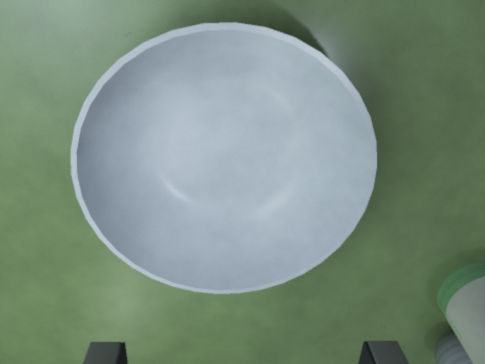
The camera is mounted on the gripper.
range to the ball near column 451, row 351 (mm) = 327
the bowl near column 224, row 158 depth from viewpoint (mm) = 261
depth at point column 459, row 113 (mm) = 258
